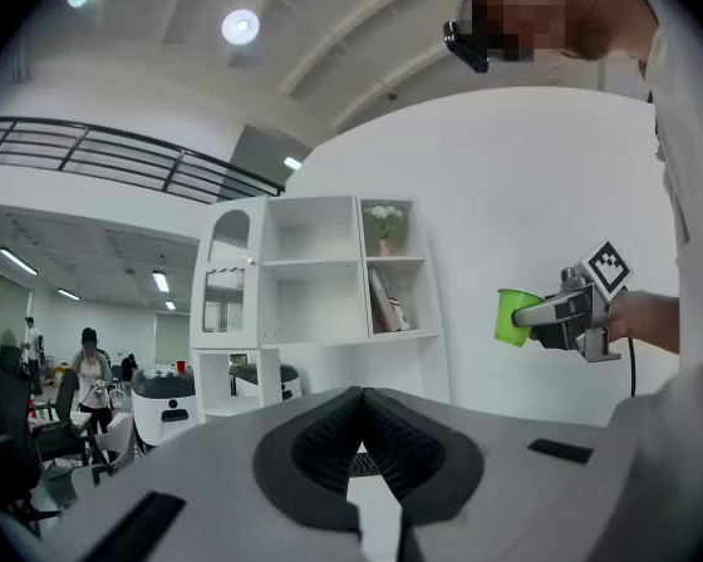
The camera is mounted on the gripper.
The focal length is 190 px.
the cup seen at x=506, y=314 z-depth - 9 in
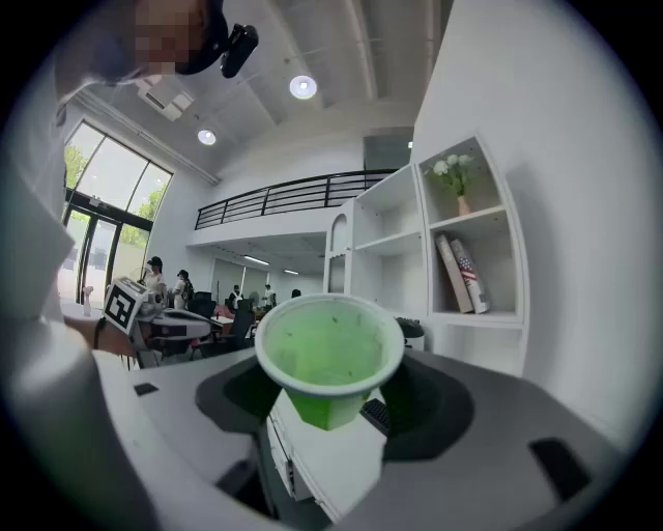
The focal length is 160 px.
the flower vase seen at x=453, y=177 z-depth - 18 in
